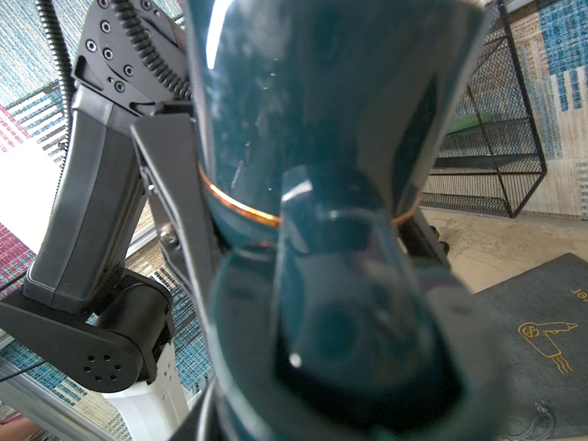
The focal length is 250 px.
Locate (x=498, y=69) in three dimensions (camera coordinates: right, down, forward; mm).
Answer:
(360, -247, 433)

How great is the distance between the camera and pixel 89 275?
8.43 inches

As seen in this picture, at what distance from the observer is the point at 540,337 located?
36.0 cm

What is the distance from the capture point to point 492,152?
1.716ft

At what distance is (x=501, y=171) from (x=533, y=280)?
225 mm

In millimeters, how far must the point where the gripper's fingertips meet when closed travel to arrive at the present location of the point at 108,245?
196

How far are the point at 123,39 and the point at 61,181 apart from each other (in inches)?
4.35

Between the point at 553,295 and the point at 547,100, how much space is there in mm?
302

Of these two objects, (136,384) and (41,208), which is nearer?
(136,384)

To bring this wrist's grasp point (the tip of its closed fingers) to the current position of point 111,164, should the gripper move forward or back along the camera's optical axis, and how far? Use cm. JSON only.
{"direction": "forward", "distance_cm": 9.1}

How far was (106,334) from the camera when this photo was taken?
0.755 ft

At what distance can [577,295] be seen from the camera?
371 millimetres

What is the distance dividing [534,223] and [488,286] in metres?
0.173

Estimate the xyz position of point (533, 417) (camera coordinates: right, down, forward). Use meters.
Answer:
(0.292, 0.225, 0.305)

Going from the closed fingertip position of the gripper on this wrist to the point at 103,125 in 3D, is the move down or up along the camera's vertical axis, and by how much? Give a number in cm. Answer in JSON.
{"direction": "up", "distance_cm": 11.3}

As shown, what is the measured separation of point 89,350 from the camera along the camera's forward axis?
0.739 feet

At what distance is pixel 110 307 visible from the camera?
10.28 inches

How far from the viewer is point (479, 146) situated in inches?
21.17

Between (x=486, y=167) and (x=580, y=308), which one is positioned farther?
(x=486, y=167)

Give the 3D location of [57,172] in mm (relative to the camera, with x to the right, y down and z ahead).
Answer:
(-491, -92, 510)

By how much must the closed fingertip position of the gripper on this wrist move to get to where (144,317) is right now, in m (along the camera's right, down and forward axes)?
(-0.161, 0.048, 0.171)

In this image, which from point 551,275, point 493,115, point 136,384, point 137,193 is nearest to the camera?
point 137,193

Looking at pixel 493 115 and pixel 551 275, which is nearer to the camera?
pixel 551 275

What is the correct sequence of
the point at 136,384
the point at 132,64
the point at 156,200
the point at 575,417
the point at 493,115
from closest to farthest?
the point at 156,200 → the point at 132,64 → the point at 136,384 → the point at 575,417 → the point at 493,115

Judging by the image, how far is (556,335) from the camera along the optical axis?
35.2cm

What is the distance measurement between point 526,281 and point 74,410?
0.974 metres

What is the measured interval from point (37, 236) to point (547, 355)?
91.3 cm
